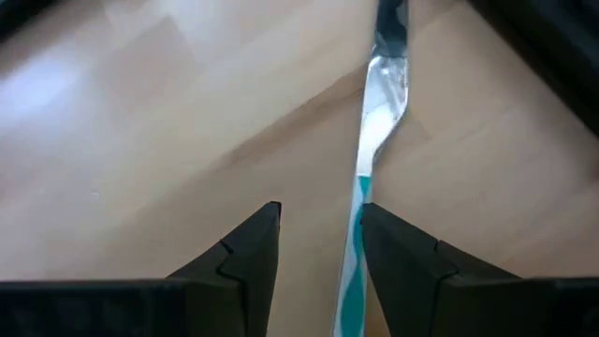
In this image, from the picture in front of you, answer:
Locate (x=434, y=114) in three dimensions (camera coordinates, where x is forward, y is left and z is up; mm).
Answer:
(127, -57, 22)

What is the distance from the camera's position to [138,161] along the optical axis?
153 millimetres

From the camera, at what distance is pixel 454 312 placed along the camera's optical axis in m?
0.057

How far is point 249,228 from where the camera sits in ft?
0.268

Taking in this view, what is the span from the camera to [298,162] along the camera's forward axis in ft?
0.445

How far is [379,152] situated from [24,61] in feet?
0.711

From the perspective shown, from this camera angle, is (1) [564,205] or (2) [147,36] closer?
(1) [564,205]

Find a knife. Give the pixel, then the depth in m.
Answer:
(372,140), 0.129 m

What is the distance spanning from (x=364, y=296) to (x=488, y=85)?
99 mm

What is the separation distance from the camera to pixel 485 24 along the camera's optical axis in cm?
13.0

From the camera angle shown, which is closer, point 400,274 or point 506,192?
point 400,274

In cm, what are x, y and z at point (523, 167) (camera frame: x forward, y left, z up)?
(11.6, -8.7, 0.0)

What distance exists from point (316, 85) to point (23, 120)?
0.564ft

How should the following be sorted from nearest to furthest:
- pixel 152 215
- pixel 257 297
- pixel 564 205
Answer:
1. pixel 257 297
2. pixel 564 205
3. pixel 152 215

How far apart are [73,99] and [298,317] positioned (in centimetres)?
16.8

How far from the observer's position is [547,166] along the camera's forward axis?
0.115m

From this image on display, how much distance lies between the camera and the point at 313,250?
0.127 metres

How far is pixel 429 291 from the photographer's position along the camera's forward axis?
0.212ft
